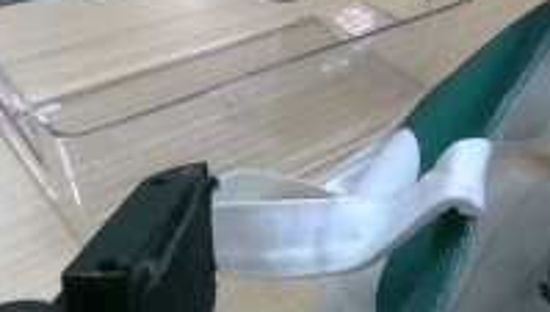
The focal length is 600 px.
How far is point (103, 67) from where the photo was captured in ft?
1.40

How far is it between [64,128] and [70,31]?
11.1 centimetres

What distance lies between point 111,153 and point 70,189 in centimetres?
2.6

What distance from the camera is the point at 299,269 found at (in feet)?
0.40

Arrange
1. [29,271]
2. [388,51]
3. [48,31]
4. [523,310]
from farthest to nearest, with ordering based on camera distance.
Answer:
[48,31]
[388,51]
[29,271]
[523,310]

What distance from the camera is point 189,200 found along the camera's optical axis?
0.09m

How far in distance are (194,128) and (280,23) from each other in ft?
0.69

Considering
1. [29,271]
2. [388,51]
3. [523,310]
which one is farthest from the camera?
[388,51]

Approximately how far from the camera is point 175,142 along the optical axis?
308 mm

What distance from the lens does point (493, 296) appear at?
262 mm

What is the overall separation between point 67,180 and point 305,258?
7.21 inches

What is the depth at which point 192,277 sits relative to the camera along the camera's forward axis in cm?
8.9

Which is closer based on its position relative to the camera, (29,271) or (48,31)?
(29,271)

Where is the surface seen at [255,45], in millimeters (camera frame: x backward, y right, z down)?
(-464, -13, -85)

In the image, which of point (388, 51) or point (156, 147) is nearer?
point (156, 147)

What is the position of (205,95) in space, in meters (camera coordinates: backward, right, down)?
(-0.290, -0.032, -0.029)

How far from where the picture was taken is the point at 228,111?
1.068 feet

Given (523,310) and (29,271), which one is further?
(29,271)

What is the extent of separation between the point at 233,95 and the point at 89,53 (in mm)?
172

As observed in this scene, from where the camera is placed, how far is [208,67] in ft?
1.44

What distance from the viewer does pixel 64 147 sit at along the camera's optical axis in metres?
0.25

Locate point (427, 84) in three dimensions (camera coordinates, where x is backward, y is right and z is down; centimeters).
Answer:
(-42.7, 11.1, -5.2)

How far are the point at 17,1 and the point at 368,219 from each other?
1.039 feet
